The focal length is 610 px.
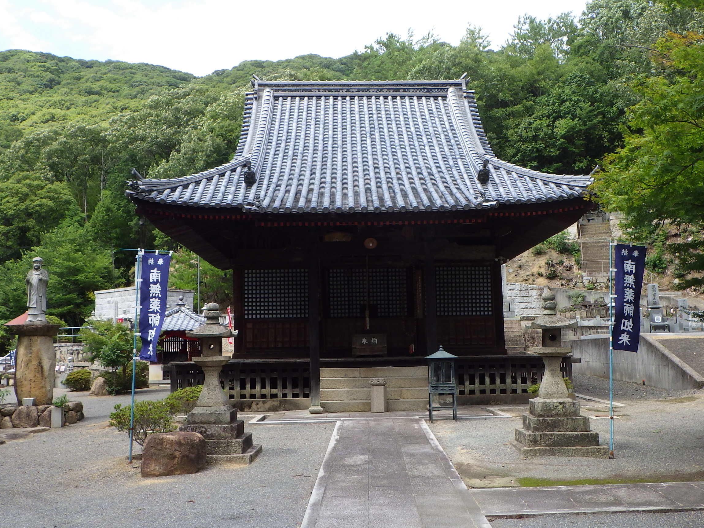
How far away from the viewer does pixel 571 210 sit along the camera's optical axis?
13229 millimetres

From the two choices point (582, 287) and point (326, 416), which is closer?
point (326, 416)

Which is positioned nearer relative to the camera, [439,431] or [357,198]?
[439,431]

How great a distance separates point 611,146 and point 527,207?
32.7m

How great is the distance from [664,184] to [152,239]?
158 feet

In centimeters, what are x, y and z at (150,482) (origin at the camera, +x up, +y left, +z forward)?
(-265, 244, 746)

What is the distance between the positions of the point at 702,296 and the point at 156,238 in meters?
37.8

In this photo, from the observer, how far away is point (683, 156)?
21.9 feet

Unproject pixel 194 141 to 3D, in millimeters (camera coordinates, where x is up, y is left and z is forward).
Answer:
(8917, 11411, 44517)

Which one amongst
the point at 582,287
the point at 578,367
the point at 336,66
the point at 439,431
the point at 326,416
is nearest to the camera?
the point at 439,431

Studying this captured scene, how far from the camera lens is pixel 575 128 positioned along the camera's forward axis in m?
41.5

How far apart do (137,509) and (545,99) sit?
144ft

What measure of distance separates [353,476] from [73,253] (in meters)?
37.9

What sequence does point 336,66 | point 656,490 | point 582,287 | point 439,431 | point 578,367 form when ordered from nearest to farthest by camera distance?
point 656,490 → point 439,431 → point 578,367 → point 582,287 → point 336,66

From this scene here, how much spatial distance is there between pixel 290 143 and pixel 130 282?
104 ft

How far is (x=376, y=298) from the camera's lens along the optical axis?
1622cm

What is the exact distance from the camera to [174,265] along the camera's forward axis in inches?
1612

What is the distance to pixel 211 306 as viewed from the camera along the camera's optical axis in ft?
30.6

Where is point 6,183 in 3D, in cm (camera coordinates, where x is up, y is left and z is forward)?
(627, 2692, 4848)

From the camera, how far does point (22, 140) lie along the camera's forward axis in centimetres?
5422

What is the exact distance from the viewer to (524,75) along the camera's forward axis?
157 feet

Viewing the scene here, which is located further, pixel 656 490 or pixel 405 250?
pixel 405 250

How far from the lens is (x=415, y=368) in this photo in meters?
14.0
